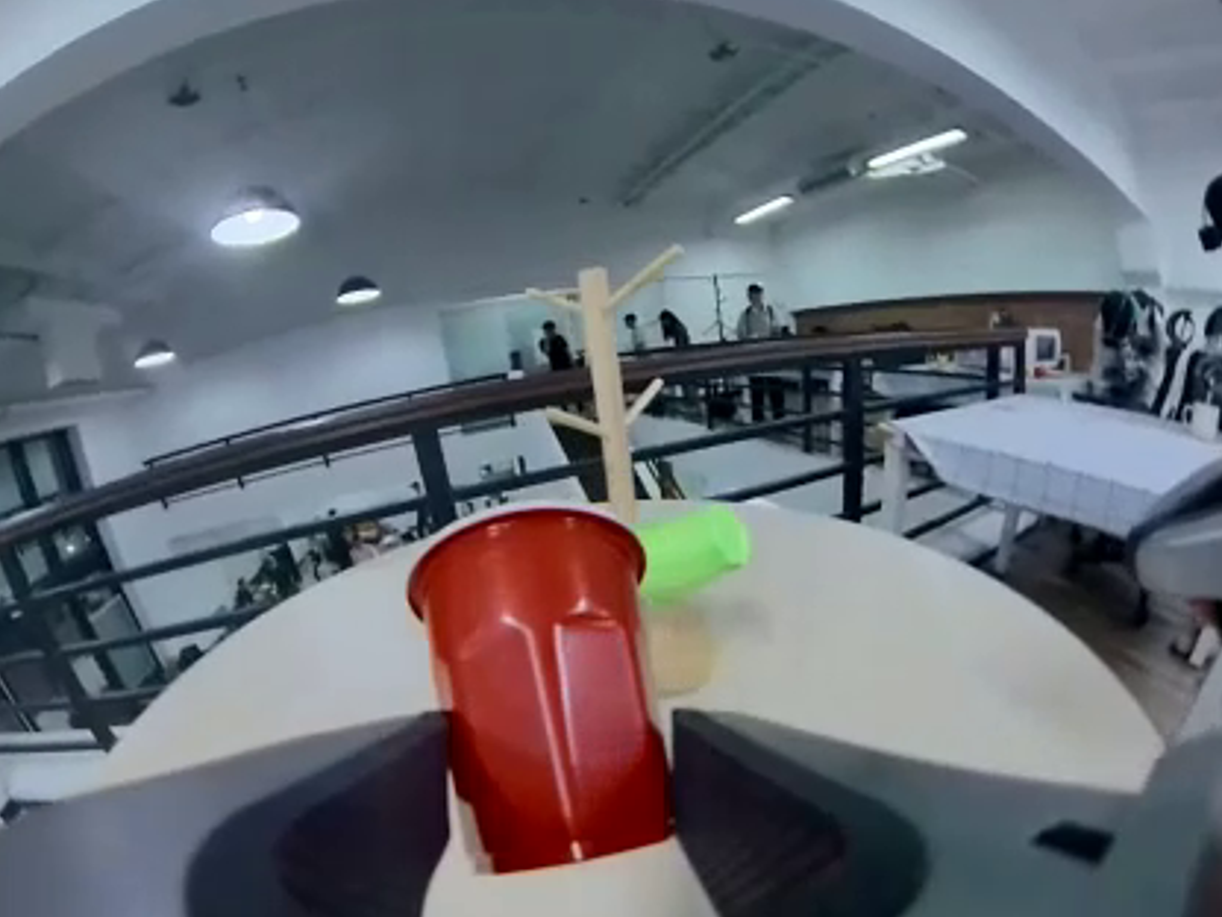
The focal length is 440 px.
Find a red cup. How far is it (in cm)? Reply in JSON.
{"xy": [544, 680], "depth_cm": 9.2}
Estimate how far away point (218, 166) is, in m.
2.588
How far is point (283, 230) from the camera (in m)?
2.076
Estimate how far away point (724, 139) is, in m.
4.094
